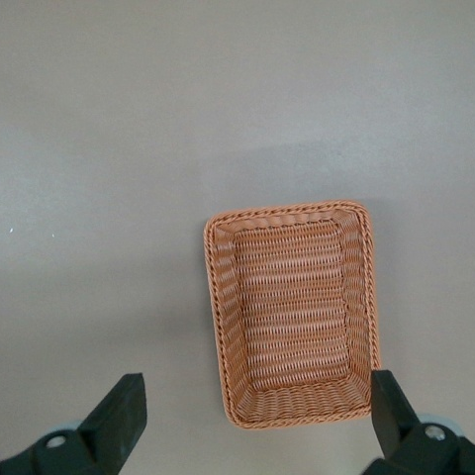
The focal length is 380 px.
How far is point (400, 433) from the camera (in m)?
0.11
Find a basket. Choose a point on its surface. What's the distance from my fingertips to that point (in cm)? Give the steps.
Where the fingertips would meet: at (259, 378), depth ≈ 16.4 cm
Basket: at (292, 272), depth ≈ 62.5 cm
Forward = object depth - fingertip depth = 62.5 - 16.4 = 46.1 cm
Right of the fingertips ≈ 2.4 cm
Down from the fingertips ≈ -0.5 cm
Total distance = √(forward² + right² + down²) = √(46.1² + 2.4² + (-0.5)²) = 46.2 cm
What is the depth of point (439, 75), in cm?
59.3
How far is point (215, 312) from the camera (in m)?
0.57
